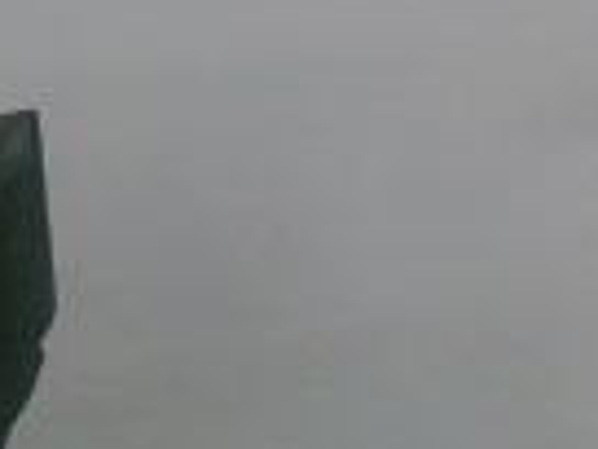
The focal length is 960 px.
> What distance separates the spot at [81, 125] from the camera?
7.3 inches
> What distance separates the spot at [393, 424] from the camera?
6.3 inches
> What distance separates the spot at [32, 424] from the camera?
6.1 inches
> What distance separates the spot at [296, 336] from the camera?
6.6 inches
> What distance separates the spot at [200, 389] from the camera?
6.3 inches
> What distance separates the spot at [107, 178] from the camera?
7.1 inches
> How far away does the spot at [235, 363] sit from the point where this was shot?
6.4 inches
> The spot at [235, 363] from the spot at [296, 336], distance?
0.5 inches
